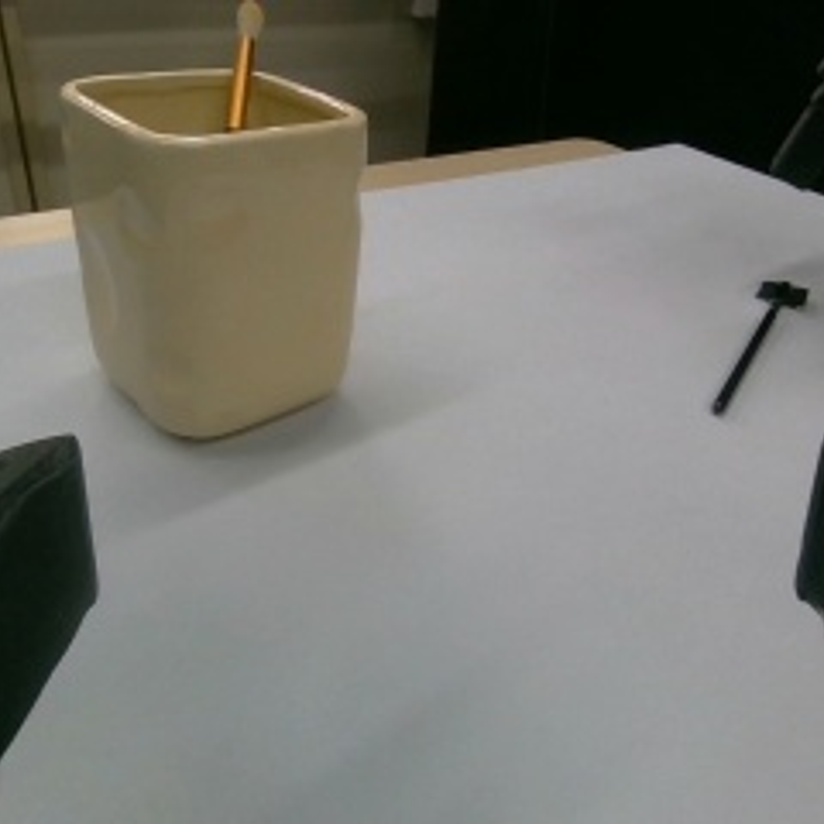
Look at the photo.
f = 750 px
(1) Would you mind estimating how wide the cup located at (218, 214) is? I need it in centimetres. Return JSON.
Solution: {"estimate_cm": 9.7}
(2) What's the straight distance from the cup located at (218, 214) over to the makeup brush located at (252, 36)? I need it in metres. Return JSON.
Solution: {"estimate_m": 0.101}
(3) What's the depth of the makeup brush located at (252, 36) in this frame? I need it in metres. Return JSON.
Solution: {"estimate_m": 0.278}
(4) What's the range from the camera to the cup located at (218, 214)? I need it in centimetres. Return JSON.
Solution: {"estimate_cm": 22.0}
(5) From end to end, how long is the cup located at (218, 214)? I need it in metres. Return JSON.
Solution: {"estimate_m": 0.138}
